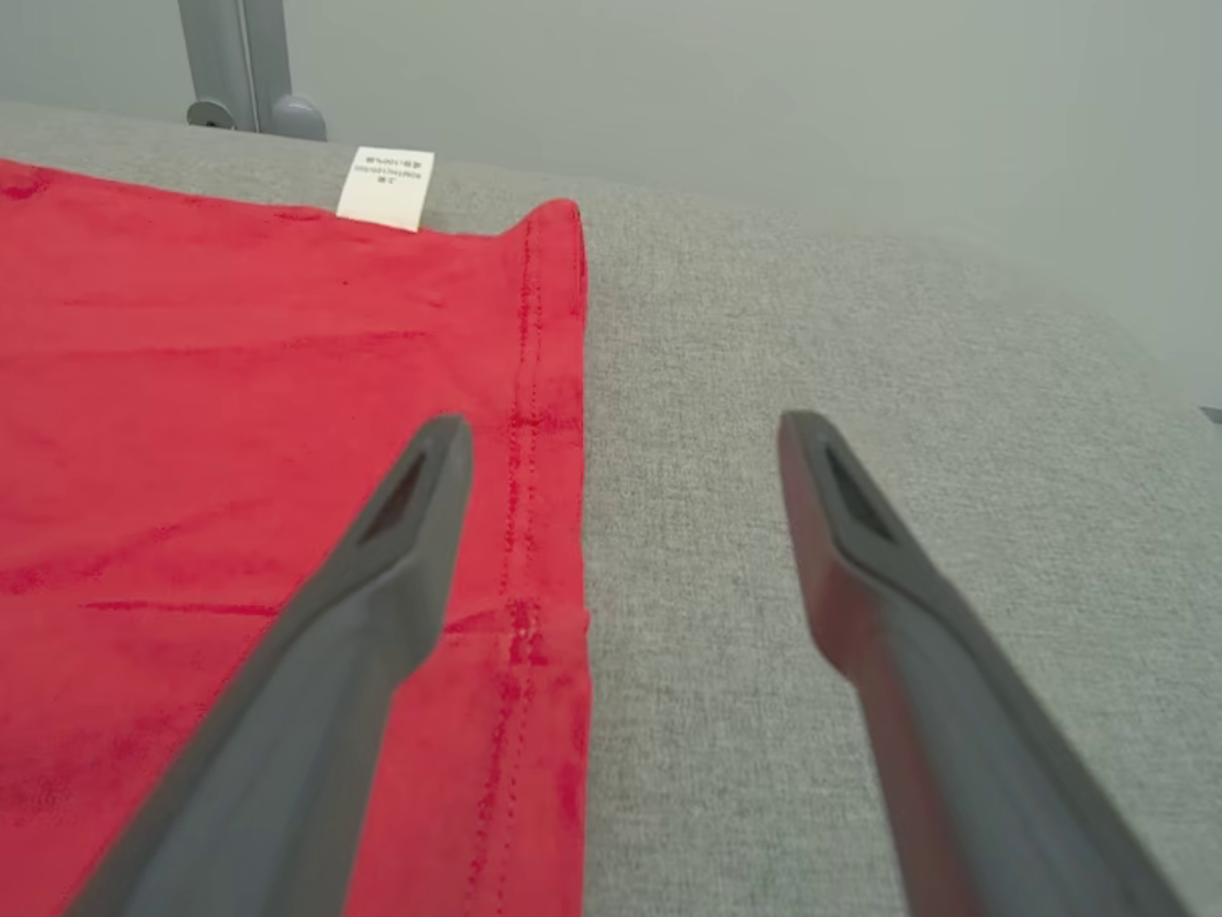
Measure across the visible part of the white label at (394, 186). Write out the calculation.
Real size ≈ 2.7 cm
Opposite edges: (346, 176), (427, 193)
Size in the image = √((427 − 346)² + (193 − 176)²) = 83 px
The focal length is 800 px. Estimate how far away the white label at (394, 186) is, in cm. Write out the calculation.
Distance = focal length × real size ÷ size in the image = 800 × 2.7 ÷ 83 = 26.0 cm
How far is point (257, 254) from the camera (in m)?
0.24
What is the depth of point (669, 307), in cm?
26.7
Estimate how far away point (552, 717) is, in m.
0.15
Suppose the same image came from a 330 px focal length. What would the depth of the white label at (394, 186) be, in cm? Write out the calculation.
Distance = focal length × real size ÷ size in the image = 330 × 2.7 ÷ 83 = 10.7 cm
